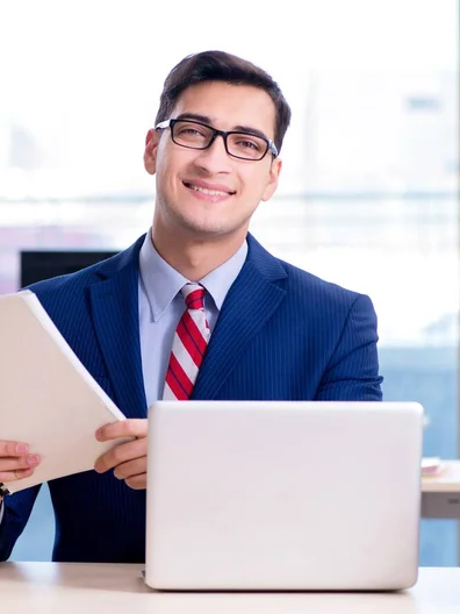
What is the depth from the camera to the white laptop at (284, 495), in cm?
232.2
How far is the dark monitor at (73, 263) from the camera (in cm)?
433.8
